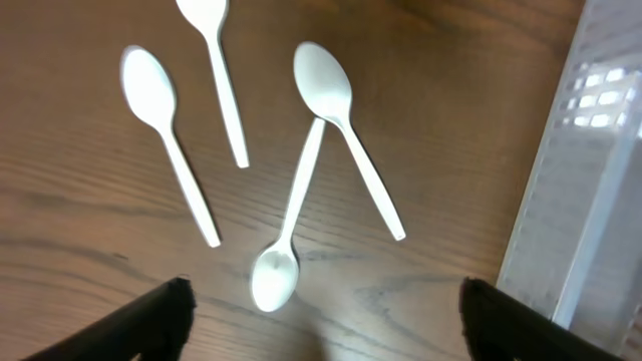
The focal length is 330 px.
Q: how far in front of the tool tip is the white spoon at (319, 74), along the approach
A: 0.185 meters
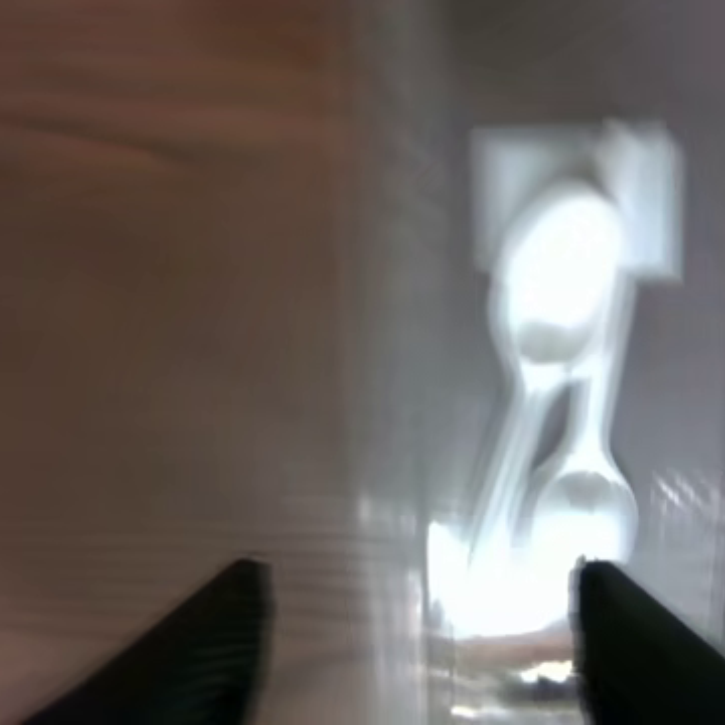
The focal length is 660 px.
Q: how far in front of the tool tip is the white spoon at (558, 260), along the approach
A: 0.143 meters
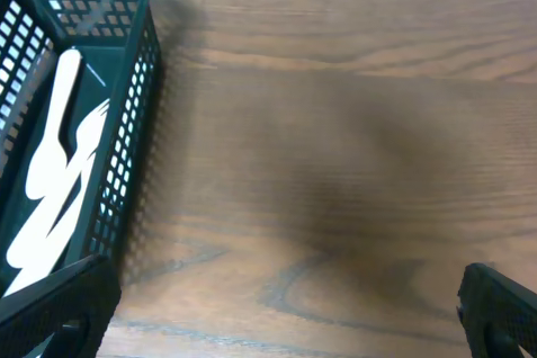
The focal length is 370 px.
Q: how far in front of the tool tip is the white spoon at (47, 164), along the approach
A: 0.210 meters
